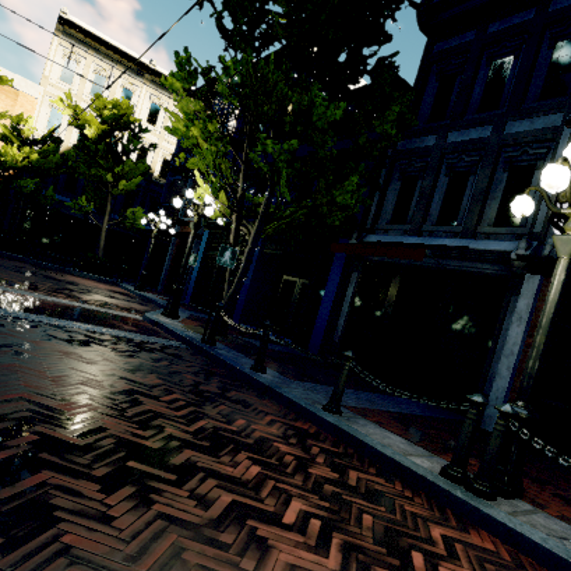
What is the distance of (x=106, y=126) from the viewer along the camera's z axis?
21.3 meters

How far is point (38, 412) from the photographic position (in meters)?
3.62

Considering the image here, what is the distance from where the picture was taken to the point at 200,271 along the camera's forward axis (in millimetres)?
21145

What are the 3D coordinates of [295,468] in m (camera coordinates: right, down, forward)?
(0.09, 1.59, 3.74)

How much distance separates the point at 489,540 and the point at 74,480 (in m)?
2.98

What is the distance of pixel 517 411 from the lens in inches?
158

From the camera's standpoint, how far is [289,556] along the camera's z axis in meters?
2.35

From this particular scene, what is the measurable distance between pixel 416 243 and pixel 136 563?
31.9ft

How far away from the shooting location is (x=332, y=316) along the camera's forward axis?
41.7 ft

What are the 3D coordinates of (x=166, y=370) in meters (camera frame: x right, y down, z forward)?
(-1.62, 1.22, 6.34)

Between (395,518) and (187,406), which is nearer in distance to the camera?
(395,518)

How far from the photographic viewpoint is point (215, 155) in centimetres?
1118

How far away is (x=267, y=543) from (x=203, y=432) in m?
1.79

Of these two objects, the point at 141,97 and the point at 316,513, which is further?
the point at 141,97

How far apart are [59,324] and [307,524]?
623 cm

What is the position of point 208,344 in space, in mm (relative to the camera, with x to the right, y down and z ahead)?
(-1476, 1209, 8997)

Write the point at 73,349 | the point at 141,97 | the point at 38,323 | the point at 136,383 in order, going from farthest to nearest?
the point at 141,97
the point at 38,323
the point at 73,349
the point at 136,383

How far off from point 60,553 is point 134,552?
0.31m

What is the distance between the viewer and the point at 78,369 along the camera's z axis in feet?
17.1

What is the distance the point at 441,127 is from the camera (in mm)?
11447

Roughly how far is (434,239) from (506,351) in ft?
11.1

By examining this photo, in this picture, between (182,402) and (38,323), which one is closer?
(182,402)

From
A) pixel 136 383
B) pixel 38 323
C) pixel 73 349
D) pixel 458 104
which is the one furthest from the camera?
pixel 458 104
